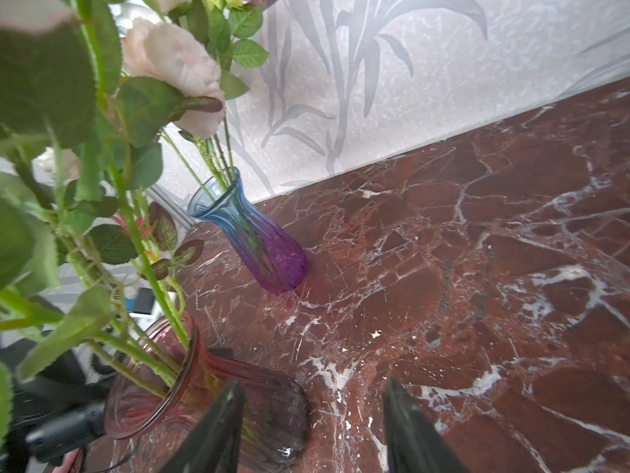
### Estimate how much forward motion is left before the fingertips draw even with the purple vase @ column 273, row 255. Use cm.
Looks like 34.8 cm.

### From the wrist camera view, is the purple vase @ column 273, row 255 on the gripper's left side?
yes

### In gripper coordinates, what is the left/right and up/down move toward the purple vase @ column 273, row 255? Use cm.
Move 5.9 cm to the left and 15.0 cm down.

